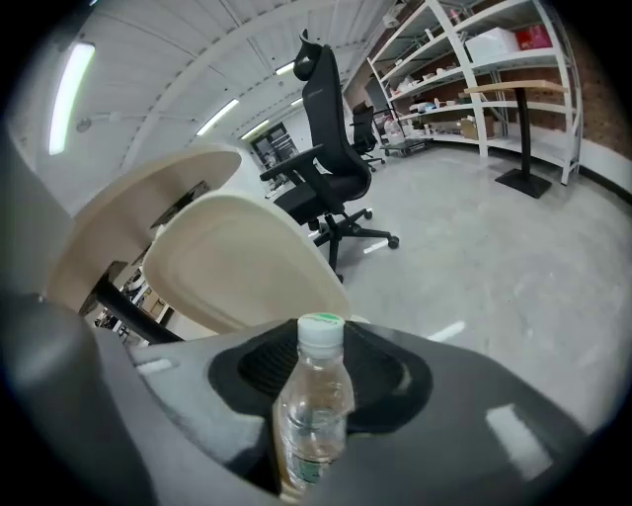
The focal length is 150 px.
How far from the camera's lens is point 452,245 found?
554 mm

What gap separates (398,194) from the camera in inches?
43.92

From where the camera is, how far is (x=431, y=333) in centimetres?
38.3

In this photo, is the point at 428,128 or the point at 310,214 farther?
the point at 428,128

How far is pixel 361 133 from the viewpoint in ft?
5.69

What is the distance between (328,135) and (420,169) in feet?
4.28

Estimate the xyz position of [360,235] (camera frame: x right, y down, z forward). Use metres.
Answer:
(0.204, -0.075, 0.748)

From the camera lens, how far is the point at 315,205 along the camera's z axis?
537mm

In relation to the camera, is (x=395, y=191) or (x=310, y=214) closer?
(x=310, y=214)

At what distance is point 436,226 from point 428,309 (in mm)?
476

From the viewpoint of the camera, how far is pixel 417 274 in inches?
22.14

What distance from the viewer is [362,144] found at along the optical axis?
1.80m

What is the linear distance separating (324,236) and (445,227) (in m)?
0.66

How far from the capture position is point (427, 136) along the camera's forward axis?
1.67 m

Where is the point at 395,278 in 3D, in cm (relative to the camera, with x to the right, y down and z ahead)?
(32.4, 12.2, 60.5)

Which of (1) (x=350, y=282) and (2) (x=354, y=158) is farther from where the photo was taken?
(1) (x=350, y=282)

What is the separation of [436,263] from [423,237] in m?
0.18

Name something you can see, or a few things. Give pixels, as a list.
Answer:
- bottle [313, 414]
